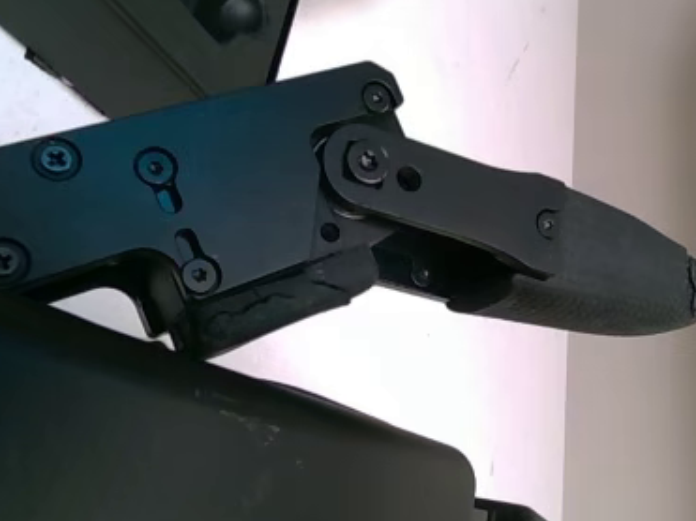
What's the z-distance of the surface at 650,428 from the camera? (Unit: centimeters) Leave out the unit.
64.1
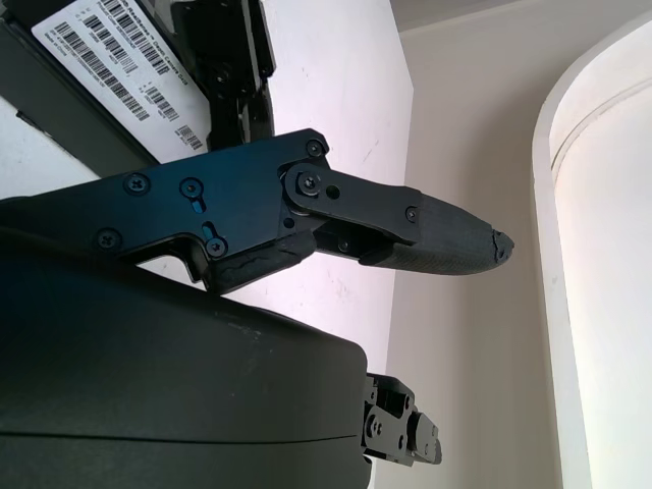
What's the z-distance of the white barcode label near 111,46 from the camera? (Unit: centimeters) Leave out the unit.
15.3
